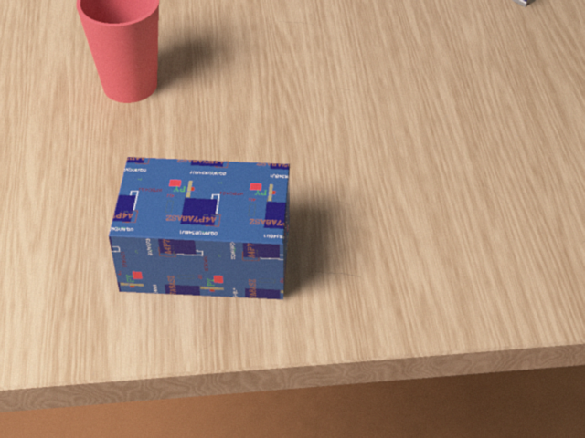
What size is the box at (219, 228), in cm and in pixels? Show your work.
Actual span ~ 11.9 cm
Endpoints: (111, 223), (288, 232)
Span in the image = sqrt((288 - 111)**2 + (232 - 223)**2) = 177 px
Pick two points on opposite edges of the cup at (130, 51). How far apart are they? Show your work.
Actual span ~ 5.3 cm
Endpoints: (90, 51), (157, 51)
Span in the image = 157 - 90 = 67 px
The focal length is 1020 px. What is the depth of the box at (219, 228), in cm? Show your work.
Distance from the camera = focal length * actual span / span in the image = 1020 * 11.9 / 177 = 68.6 cm
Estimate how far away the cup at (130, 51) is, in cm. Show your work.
Distance from the camera = focal length * actual span / span in the image = 1020 * 5.3 / 67 = 80.7 cm
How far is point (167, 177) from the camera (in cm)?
71.4
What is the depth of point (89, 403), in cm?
69.1
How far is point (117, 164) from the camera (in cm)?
80.9
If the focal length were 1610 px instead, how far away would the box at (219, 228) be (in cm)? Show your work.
Distance from the camera = focal length * actual span / span in the image = 1610 * 11.9 / 177 = 108.2 cm
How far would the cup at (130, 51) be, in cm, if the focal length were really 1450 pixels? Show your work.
Distance from the camera = focal length * actual span / span in the image = 1450 * 5.3 / 67 = 114.7 cm
